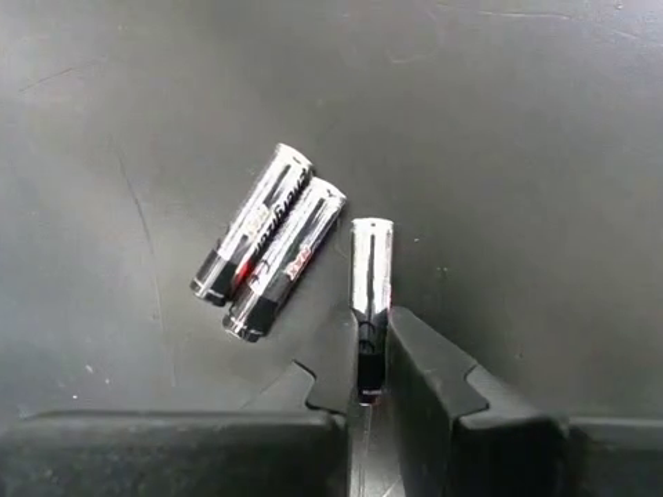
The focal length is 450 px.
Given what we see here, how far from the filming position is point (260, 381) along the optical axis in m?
0.11

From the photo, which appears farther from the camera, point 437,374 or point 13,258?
point 13,258

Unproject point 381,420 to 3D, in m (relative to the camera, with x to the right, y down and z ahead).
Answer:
(0.012, 0.041, 0.106)

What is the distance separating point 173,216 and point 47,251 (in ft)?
0.12

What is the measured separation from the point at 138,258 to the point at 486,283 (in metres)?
0.09

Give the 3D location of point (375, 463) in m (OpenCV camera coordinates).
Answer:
(0.010, 0.052, 0.107)

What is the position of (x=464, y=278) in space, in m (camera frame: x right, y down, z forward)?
(0.032, 0.007, 0.109)

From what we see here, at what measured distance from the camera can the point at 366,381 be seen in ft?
0.34

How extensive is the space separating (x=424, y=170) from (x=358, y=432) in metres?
0.07

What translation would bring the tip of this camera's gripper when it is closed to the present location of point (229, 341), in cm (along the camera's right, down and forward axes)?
(-3.5, 0.3, 0.3)

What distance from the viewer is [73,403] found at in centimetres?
11.5

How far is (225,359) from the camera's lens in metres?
0.11

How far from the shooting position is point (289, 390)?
0.07m

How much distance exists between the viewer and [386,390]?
0.10 metres

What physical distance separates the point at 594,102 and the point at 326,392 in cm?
9.7

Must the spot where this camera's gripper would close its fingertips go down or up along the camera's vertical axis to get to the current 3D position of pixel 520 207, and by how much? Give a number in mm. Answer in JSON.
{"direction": "up", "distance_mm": 30}

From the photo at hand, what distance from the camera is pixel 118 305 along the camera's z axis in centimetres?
11.6

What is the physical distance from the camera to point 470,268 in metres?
0.11

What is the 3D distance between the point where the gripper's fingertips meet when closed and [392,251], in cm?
2.0

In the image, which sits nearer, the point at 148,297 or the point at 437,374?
the point at 437,374

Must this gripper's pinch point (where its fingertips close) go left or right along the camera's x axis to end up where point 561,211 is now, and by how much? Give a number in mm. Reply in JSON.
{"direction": "right", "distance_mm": 46}

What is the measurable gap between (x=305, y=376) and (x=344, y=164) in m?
0.06

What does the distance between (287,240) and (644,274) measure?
8.5cm

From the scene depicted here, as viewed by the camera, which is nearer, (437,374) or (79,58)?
(437,374)

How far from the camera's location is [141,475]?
0.04m
